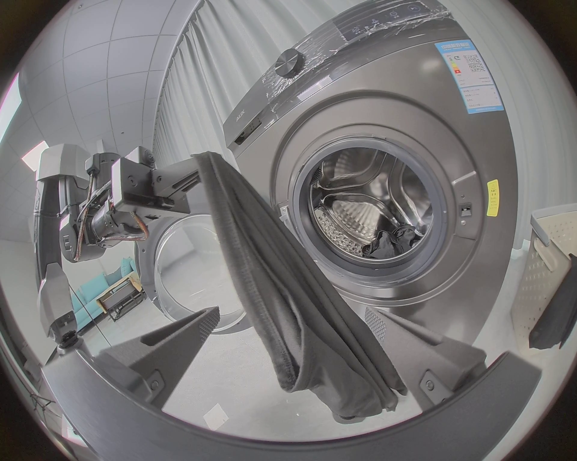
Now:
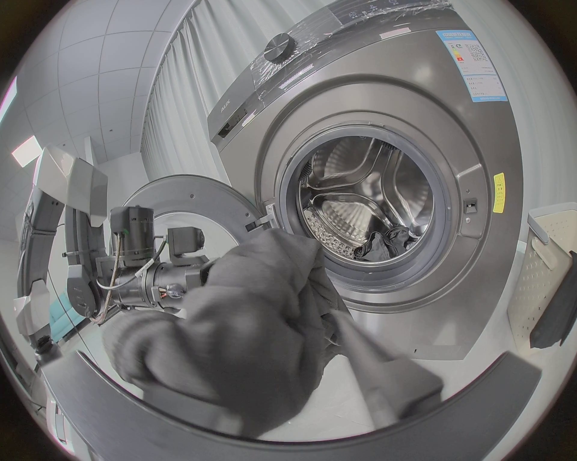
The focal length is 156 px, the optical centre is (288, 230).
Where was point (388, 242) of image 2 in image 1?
[395, 241]
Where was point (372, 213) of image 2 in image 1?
[380, 213]
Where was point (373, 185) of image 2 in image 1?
[382, 184]
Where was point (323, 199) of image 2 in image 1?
[333, 199]
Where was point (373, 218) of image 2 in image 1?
[382, 217]
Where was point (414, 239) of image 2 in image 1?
[419, 238]
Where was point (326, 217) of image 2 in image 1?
[336, 216]
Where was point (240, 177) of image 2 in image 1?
[256, 181]
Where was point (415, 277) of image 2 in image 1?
[416, 273]
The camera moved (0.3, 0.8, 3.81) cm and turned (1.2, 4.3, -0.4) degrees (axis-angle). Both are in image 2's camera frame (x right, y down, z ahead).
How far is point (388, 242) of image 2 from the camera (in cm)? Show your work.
In image 1: (395, 241)
Lens distortion: too large to triangulate
Depth ≈ 42.3 cm
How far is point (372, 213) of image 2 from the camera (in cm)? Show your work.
In image 1: (380, 213)
Lens distortion: too large to triangulate
Depth ≈ 51.1 cm
